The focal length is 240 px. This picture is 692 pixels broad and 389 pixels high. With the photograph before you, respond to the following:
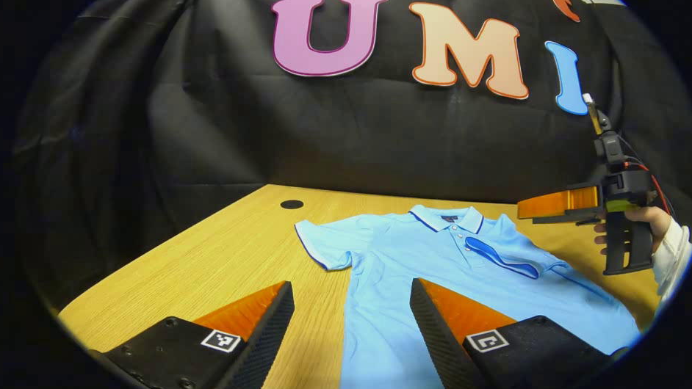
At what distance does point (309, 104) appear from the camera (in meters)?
0.54

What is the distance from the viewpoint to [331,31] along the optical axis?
449mm

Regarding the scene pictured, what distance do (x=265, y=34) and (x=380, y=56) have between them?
32.1cm

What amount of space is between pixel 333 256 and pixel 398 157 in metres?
0.35

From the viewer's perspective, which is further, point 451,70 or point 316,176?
point 316,176

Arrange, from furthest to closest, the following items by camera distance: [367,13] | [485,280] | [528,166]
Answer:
1. [528,166]
2. [367,13]
3. [485,280]

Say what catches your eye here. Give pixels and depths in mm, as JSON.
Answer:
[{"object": "light blue polo shirt", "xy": [400, 268], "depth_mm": 309}, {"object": "wooden table", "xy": [238, 255], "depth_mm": 318}]

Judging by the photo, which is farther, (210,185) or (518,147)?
(210,185)

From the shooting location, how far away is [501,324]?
7.5 centimetres

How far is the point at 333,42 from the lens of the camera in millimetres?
462

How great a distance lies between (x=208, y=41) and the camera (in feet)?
1.51

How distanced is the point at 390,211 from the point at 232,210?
0.36m

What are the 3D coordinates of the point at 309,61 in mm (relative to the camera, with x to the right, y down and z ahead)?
(-94, -371, 489)

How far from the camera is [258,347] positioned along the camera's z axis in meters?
0.07

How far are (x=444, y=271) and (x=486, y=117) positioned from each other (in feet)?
1.47

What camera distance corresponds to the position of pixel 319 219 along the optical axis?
472 millimetres

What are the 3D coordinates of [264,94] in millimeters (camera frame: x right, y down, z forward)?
(-216, -296, 541)

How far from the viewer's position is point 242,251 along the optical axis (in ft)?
1.08
